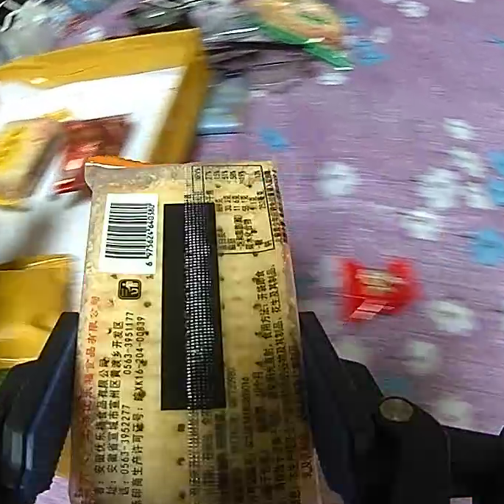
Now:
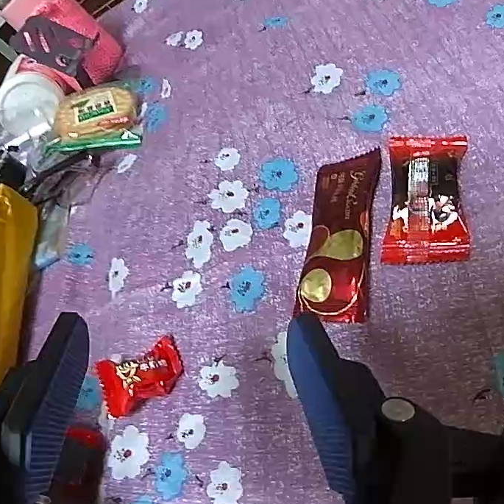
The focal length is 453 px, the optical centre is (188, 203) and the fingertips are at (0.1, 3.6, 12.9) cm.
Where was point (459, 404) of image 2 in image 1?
out of view
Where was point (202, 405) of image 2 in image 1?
[433, 336]
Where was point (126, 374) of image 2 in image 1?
[368, 280]
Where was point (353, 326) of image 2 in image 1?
out of view
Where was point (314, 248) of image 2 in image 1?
out of view
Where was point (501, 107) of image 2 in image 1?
out of view
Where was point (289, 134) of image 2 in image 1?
out of view
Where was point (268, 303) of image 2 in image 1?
out of view
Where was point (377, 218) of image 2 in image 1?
out of view
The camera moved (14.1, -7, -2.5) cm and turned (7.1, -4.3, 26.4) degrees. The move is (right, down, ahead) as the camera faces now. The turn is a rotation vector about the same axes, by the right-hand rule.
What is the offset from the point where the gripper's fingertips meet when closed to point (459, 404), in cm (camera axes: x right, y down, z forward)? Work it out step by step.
Same point in image 1: out of view, so can't triangulate
Estimated depth ≈ 12.4 cm
Right of the camera ≈ 9.3 cm
Down from the camera ≈ 6.9 cm
Offset = (right, down, depth) - fingertips = (9.3, 6.9, 12.4) - (0.1, 3.6, 12.9) = (9.2, 3.3, -0.5) cm
Would the fingertips close on that exact spot? no
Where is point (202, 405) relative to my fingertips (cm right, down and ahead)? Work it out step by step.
Same point in image 1: (433, 336)
Lens distortion: too large to triangulate
Estimated depth ≈ 19.2 cm
Right of the camera ≈ 0.6 cm
Down from the camera ≈ 9.2 cm
Offset = (right, down, depth) - fingertips = (0.6, 9.2, 19.2) - (0.1, 3.6, 12.9) = (0.5, 5.6, 6.3) cm
Would the fingertips close on that exact spot? no
